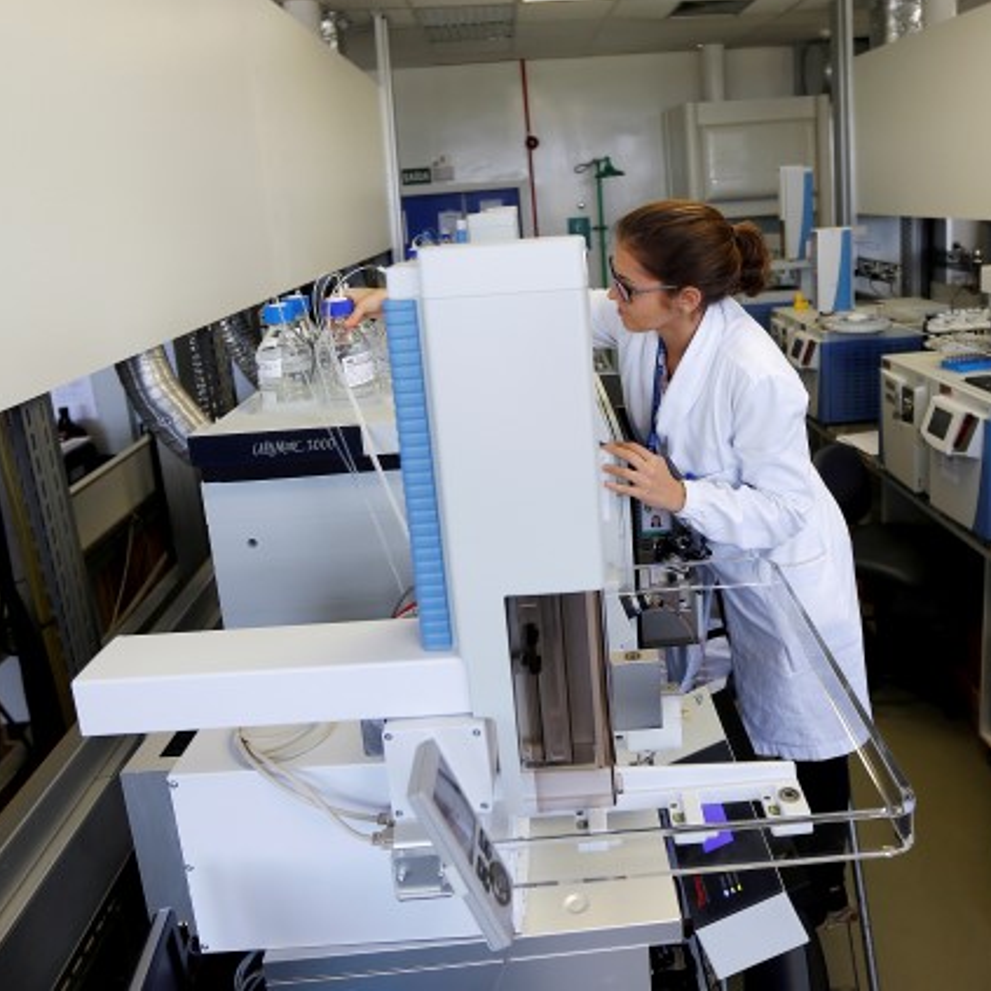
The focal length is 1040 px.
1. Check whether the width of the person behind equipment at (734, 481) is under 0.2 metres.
No.
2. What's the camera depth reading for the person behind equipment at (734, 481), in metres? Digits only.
2.13
